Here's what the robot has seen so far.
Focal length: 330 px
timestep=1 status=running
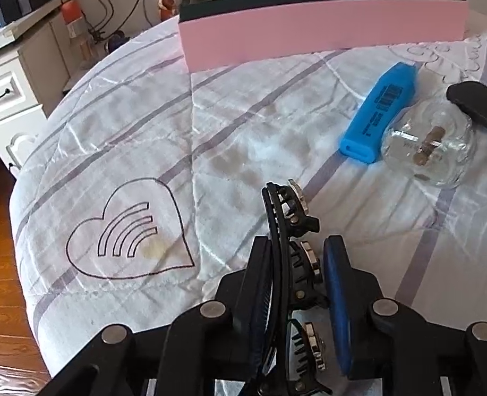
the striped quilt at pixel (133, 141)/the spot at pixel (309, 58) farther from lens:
The spot at pixel (309, 58)
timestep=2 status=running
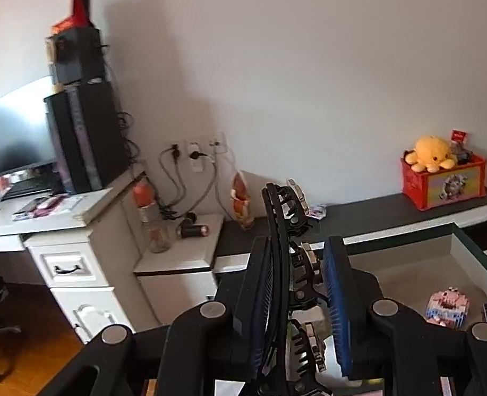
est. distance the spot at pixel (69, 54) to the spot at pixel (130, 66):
12.5 inches
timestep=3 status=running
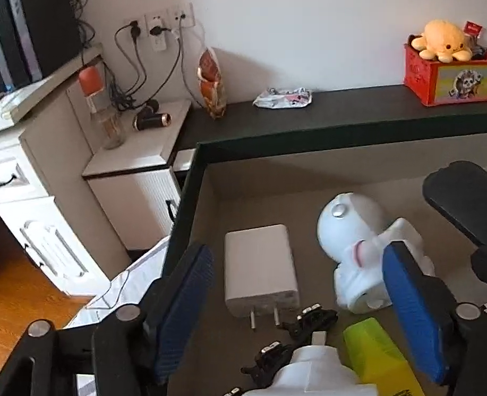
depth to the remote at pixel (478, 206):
5.3 inches
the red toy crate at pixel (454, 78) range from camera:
32.6 inches
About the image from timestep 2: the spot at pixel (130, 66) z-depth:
48.8 inches
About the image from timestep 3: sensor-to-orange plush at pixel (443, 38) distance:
30.4 inches
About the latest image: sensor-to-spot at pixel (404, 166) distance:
9.0 inches
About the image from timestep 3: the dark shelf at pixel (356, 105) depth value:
38.9 inches
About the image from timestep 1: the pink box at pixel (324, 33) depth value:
9.7 inches
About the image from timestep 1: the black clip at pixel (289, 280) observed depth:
4.2 inches
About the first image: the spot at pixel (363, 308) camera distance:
3.1 inches
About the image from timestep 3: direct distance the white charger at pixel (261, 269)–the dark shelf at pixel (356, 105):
37.3 inches
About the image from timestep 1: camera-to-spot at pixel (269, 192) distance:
5.3 inches
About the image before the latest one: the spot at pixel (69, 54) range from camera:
38.1 inches
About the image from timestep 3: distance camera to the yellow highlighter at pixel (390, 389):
4.6 inches
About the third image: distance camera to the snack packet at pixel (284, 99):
41.5 inches
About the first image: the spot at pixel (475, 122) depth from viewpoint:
6.4 inches
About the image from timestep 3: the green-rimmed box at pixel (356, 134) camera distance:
8.5 inches
